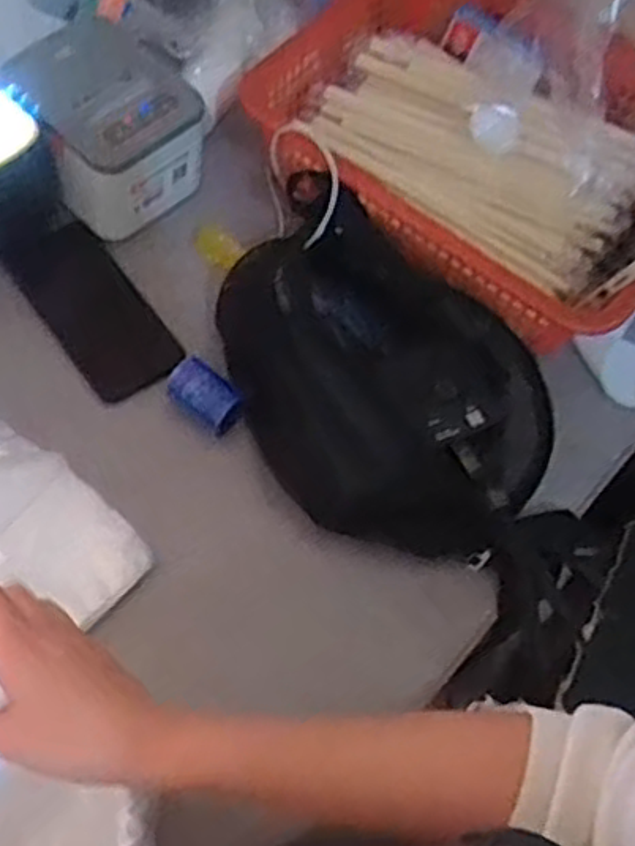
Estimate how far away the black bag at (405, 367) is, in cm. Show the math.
Edges: (228, 272), (517, 513)
Actual size ≈ 27.6 cm
Size in pixels = sqrt((517 - 228)^2 + (513 - 272)^2) = 376 px
Focal length ≈ 950 px
Depth = focal length * actual size / size in pixels = 950 * 27.6 / 376 = 69.7 cm
